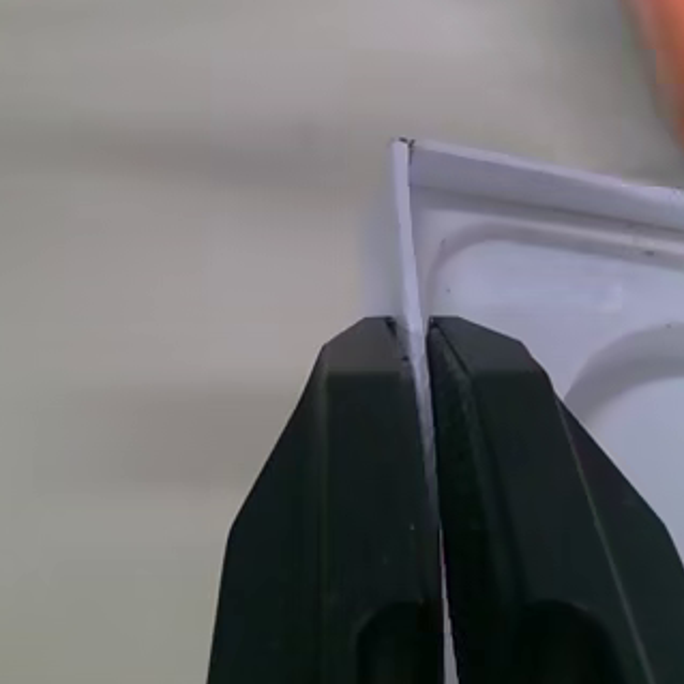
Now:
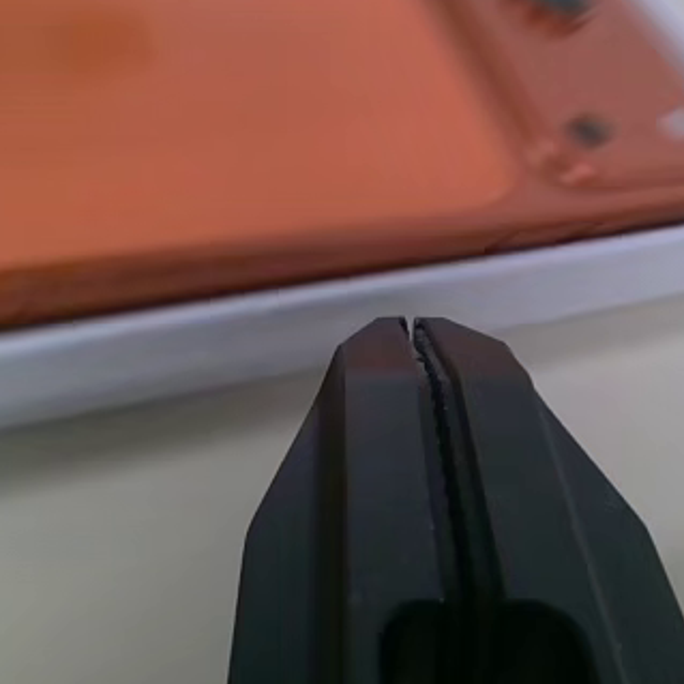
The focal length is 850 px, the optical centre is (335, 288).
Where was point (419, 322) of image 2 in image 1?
on the gripper
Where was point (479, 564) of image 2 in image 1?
on the gripper
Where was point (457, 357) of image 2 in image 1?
on the gripper
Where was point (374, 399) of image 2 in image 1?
on the gripper
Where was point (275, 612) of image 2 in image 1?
on the gripper
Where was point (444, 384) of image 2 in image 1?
on the gripper
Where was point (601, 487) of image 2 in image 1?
on the gripper
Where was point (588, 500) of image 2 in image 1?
on the gripper
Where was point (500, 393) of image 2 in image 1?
on the gripper
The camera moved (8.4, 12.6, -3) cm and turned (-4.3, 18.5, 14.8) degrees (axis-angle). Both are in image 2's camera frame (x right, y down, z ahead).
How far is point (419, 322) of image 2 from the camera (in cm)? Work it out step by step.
Match in image 1: it moves with the camera, so can't triangulate
Depth by eye ≈ 9.1 cm
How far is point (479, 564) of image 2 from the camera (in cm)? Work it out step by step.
Match in image 1: it moves with the camera, so can't triangulate
Depth by eye ≈ 6.0 cm
